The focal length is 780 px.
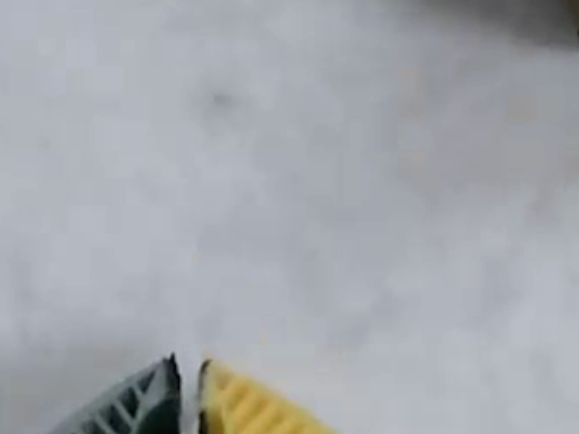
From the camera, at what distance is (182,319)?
0.611 feet

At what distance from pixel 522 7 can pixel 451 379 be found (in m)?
0.090

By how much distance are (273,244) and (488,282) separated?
50 millimetres

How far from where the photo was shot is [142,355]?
0.605ft

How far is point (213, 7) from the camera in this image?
19.5 cm

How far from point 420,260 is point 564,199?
1.42 inches

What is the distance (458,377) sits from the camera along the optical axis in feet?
0.610

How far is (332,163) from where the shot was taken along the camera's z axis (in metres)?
0.191

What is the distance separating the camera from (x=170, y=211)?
0.621ft

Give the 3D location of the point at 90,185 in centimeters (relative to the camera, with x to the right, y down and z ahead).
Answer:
(-4.9, -0.8, 19.0)

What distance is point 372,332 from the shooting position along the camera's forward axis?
18.7 centimetres

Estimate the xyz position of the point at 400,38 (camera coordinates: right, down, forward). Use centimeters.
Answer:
(2.7, -4.3, 19.5)

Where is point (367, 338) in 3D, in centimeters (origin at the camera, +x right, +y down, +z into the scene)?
(1.8, 2.8, 18.6)

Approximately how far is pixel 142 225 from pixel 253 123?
37mm

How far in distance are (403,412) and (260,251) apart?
0.163ft

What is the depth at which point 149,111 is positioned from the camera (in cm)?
19.2

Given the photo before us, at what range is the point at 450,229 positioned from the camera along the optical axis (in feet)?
0.622

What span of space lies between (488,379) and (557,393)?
0.051ft
